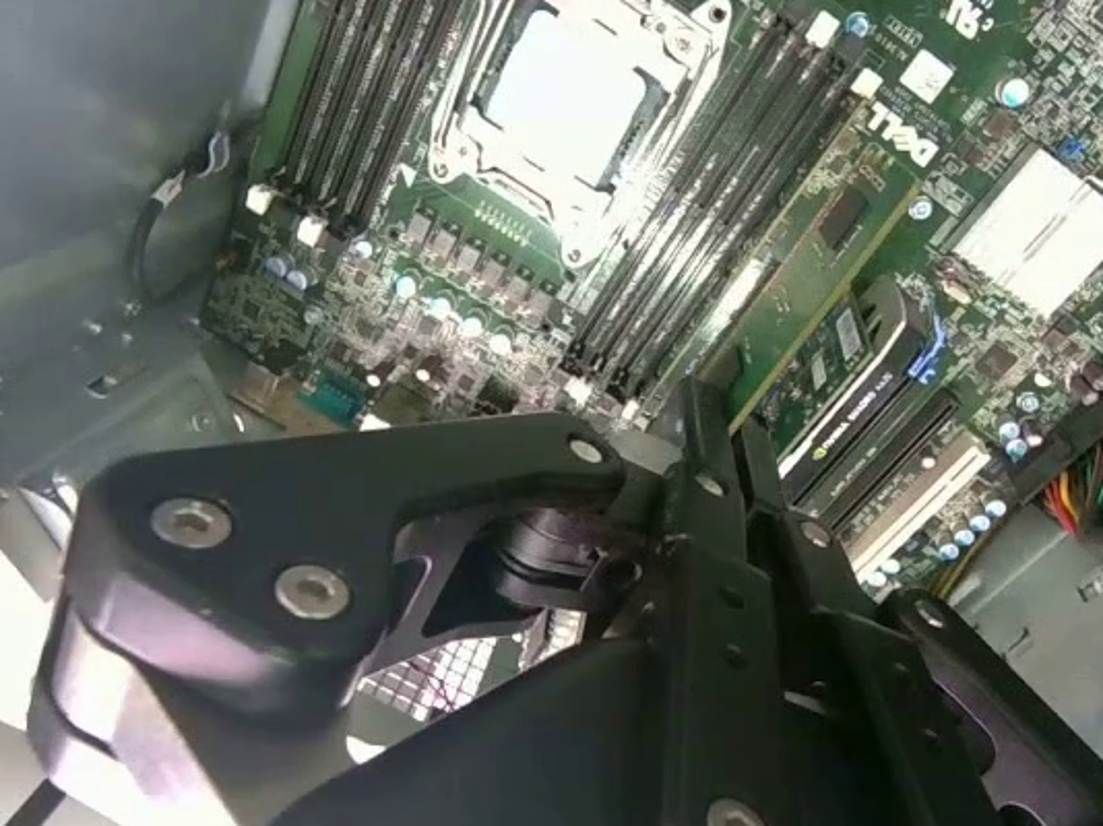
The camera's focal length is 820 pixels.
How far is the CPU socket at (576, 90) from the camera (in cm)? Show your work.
Actual size ≈ 7.6 cm
Endpoints: (473, 29), (674, 148)
Size in the image = sqrt((674 - 473)^2 + (148 - 29)^2) = 234 px
Depth = focal length * actual size / size in the image = 820 * 7.6 / 234 = 26.6 cm
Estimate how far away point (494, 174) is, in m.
0.289
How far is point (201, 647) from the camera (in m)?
0.068
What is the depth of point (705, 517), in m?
0.117
